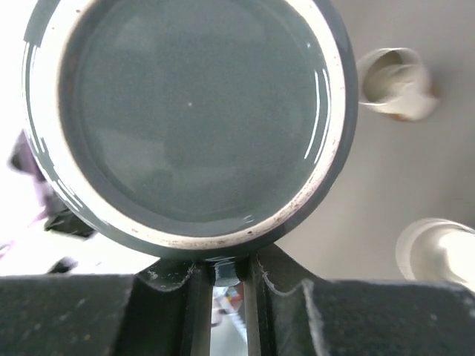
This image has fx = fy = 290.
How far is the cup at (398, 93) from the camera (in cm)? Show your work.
True size ≈ 10.0 cm
Endpoints: (395, 48), (400, 120)
Apparent size = √((400 - 395)² + (120 - 48)²) = 72 px
Depth = focal length × true size / apparent size = 290 × 10.0 / 72 = 40.3 cm
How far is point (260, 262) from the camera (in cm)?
8.6
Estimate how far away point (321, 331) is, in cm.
3.0
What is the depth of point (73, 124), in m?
0.067
